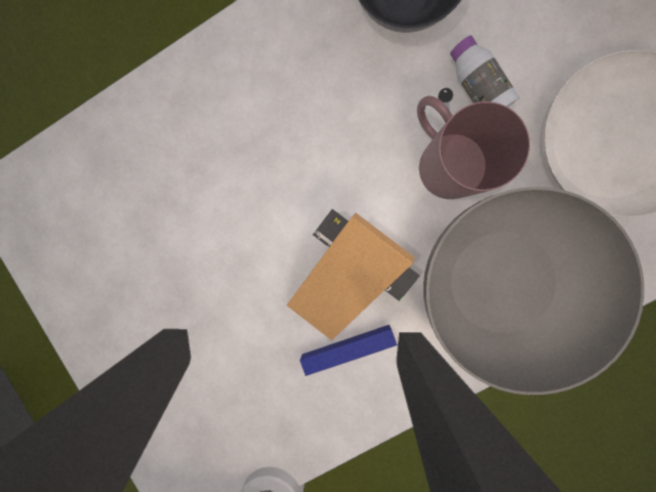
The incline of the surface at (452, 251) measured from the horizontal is 31 deg.
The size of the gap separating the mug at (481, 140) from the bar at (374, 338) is 188 mm.
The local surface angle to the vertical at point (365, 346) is 90 deg.
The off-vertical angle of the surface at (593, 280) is 43 deg.
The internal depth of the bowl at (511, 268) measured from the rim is 67 mm.
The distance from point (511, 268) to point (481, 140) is 173 mm.
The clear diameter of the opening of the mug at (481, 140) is 89 mm.
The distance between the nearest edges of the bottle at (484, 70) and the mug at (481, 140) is 22 mm.
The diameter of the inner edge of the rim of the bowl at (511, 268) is 230 mm.
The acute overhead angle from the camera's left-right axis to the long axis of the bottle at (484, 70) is 58 deg.
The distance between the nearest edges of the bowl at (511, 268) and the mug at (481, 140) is 7 mm.
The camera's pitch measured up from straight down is 4 deg.
